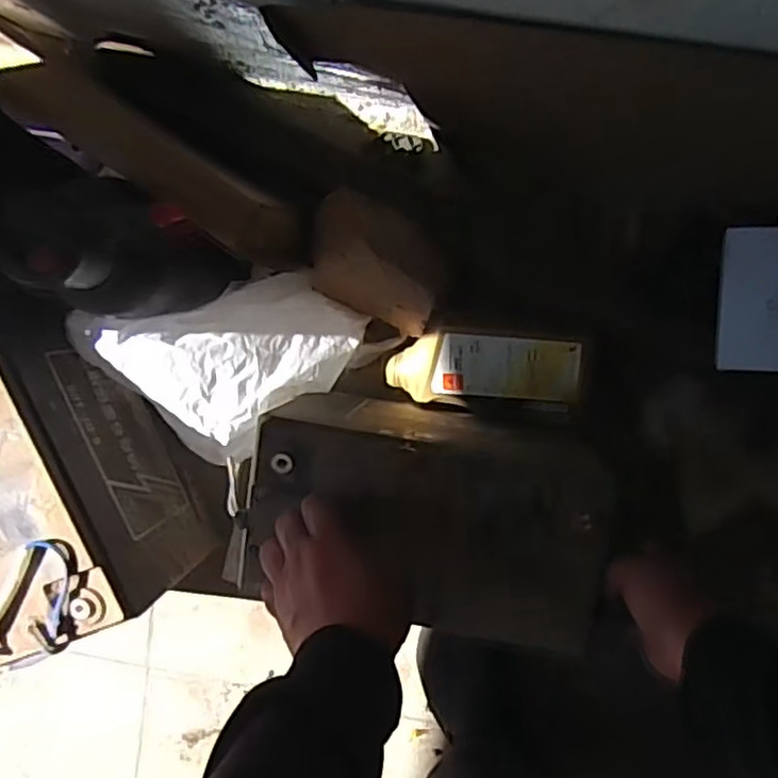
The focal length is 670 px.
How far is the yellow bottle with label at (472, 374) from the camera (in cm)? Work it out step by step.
Opposite edges: (384, 368), (583, 373)
Real size ≈ 21.7 cm
Apparent size = √((583 - 384)² + (373 - 368)²) = 199 px
Depth = focal length × real size / apparent size = 670 × 21.7 / 199 = 73.1 cm
